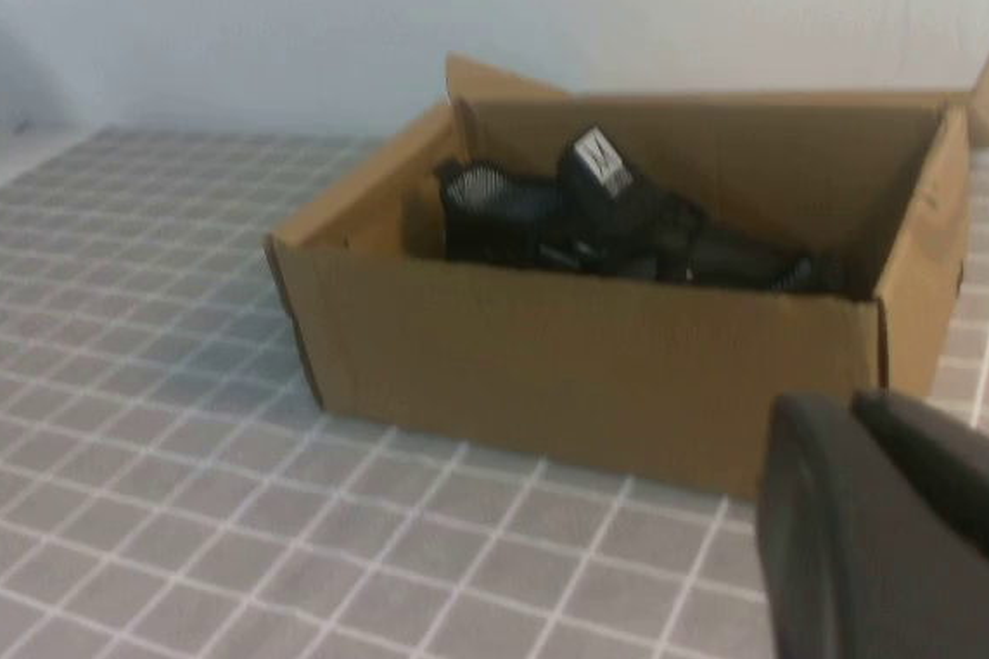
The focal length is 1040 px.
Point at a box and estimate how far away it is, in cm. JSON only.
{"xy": [649, 379], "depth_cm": 48.8}
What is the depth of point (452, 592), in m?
0.481
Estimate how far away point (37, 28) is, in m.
1.192
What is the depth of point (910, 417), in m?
0.101
